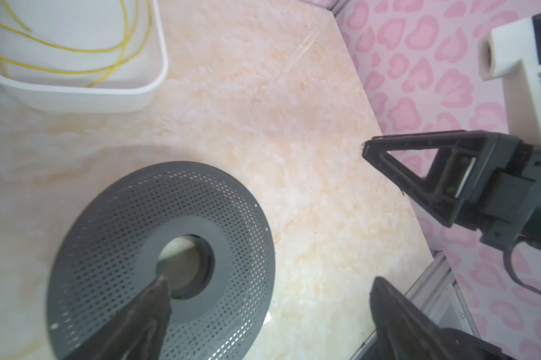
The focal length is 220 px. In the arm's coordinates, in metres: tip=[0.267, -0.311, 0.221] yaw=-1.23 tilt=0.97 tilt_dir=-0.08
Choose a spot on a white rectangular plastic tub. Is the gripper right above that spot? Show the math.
White rectangular plastic tub: at (66, 3)
Going straight down, the gripper lands at: (175, 273)
Gap right in the picture ~ -0.179 m
Gap up in the picture ~ 0.305 m
Picture right, in the arm's axes = (cos(yaw), sin(yaw)) = (cos(-1.23), sin(-1.23)) = (0.334, -0.942)
Picture up, in the arm's axes = (-sin(yaw), cos(yaw)) = (0.942, 0.334)
Move = gap right * picture right + gap up * picture up = -0.179 * (0.334, -0.942) + 0.305 * (0.942, 0.334) = (0.228, 0.270) m
New position = tip + move = (0.267, -0.311) + (0.228, 0.270) = (0.495, -0.041) m
Distance to move = sqrt(0.228**2 + 0.270**2) = 0.353 m
Lined up (within 0.02 m)? 0.353 >= 0.02, so no
